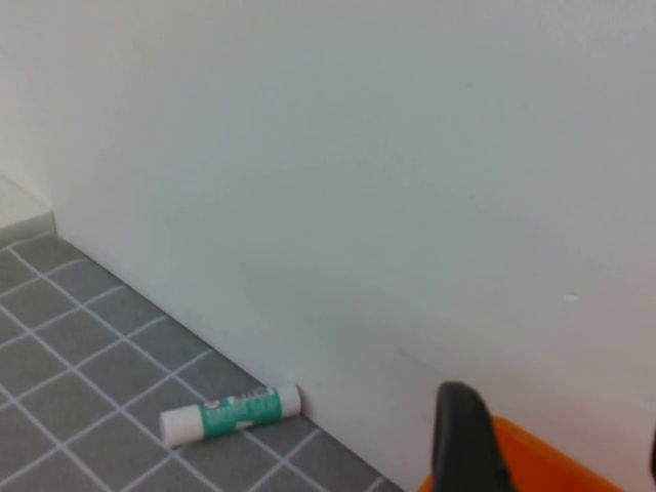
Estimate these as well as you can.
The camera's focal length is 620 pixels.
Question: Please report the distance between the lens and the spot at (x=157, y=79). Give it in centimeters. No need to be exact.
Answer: 34 centimetres

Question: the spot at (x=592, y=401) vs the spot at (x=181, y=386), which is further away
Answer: the spot at (x=181, y=386)

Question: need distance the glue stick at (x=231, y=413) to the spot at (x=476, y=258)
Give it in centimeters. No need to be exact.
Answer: 18 centimetres

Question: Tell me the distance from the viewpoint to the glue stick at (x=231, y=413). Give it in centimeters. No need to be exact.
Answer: 36 centimetres

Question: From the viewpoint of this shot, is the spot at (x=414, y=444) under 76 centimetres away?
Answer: yes

